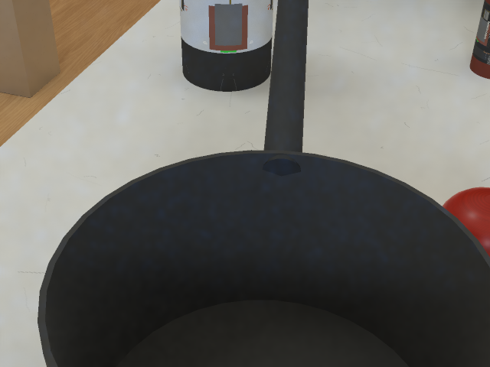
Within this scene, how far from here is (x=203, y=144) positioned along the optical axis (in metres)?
0.60

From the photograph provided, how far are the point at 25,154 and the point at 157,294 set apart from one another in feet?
0.76

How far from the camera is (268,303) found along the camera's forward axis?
1.467 feet

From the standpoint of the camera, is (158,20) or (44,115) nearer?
(44,115)

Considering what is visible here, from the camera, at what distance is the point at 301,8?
48.4 centimetres

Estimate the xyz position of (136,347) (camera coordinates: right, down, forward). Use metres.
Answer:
(-0.064, 0.097, 0.417)

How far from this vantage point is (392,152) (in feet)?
1.95

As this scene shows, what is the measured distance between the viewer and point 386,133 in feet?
2.02

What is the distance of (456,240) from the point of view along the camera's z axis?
1.120 feet

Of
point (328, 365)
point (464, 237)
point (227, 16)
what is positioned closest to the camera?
point (464, 237)

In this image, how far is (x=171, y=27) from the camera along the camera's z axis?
0.79 meters

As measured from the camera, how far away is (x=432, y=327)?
0.38m

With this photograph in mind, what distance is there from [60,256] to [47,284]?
0.064 ft

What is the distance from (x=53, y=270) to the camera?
31.0 cm

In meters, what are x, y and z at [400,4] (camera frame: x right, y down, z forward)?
(0.186, -0.215, 0.847)

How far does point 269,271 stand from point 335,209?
0.07 meters

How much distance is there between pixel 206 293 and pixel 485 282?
0.18 meters

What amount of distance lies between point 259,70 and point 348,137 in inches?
4.70

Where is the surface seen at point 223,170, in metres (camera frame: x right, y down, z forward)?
(-0.012, -0.007, 0.389)

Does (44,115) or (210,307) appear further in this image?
(44,115)

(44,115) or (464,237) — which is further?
(44,115)

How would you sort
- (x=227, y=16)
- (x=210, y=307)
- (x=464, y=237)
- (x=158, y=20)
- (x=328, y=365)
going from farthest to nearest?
(x=158, y=20)
(x=227, y=16)
(x=210, y=307)
(x=328, y=365)
(x=464, y=237)

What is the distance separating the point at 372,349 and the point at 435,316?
0.195 feet
